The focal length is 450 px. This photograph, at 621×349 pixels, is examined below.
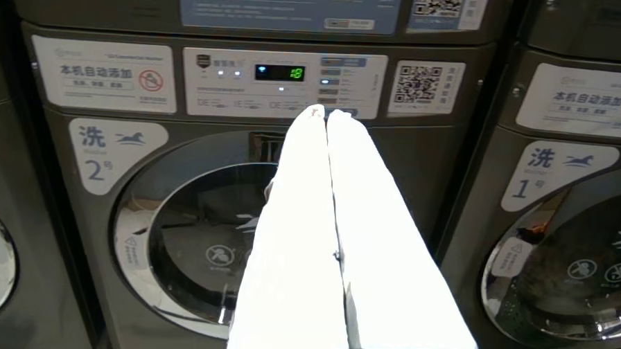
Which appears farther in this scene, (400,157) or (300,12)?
(400,157)

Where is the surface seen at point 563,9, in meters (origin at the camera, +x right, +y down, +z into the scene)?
(0.337, -0.222, 0.616)

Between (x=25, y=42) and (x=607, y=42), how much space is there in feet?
2.622

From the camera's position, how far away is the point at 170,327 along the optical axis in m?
0.977

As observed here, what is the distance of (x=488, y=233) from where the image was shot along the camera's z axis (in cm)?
85.9

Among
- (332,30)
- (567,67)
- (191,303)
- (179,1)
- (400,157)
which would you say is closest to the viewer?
(179,1)

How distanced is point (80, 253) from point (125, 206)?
248mm

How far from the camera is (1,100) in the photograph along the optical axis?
0.654 meters

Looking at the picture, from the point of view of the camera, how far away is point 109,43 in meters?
0.581

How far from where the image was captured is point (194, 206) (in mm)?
789

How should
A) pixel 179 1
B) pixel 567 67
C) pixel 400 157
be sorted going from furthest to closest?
pixel 400 157 → pixel 567 67 → pixel 179 1

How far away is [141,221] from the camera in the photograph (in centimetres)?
79.2

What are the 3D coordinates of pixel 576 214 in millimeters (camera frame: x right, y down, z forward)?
(469, 70, 833)

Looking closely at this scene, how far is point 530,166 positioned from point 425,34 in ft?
0.999

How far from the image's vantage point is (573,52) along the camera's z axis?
0.641 m

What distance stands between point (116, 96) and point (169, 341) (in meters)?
0.615

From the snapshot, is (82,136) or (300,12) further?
(82,136)

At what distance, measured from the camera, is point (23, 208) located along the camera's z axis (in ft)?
2.549

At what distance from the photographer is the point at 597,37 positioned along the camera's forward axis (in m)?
0.625

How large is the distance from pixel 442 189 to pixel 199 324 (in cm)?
56.3

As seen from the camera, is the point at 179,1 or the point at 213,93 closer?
the point at 179,1

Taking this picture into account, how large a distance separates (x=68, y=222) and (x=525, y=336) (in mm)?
1004

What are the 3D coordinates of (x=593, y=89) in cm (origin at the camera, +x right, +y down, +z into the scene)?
(40.8, -12.4, 67.3)
